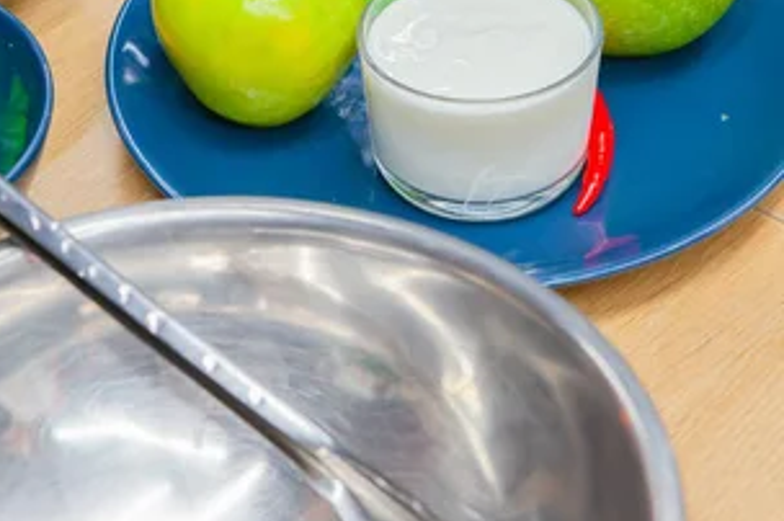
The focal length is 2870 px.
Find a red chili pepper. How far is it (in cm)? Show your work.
Position in the image: (597, 156)
Edge pixels: (584, 212), (599, 91)
Size in the image = sqrt((599 - 584)**2 + (212 - 91)**2) = 122 px
Real size ~ 4.2 cm
Distance from the camera = focal length * real size / size in the image = 2870 * 4.2 / 122 = 98.8 cm
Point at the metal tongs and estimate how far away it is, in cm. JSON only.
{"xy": [161, 334], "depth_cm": 81.1}
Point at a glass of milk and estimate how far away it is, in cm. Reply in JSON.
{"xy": [480, 86], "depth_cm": 96.2}
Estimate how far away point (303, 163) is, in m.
0.998
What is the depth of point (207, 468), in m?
0.882
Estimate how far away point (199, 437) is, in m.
0.884
